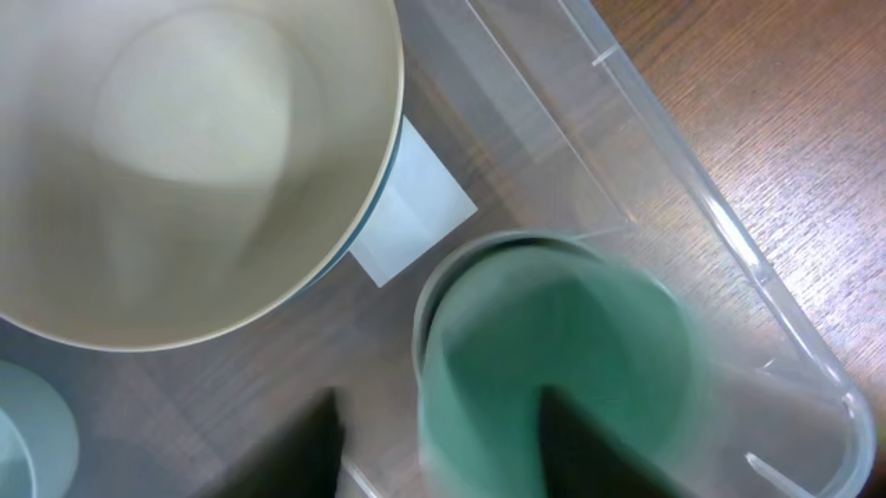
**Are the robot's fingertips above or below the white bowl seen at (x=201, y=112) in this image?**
below

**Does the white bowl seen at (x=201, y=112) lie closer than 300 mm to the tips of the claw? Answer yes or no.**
yes

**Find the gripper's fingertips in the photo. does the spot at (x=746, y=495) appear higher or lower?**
lower

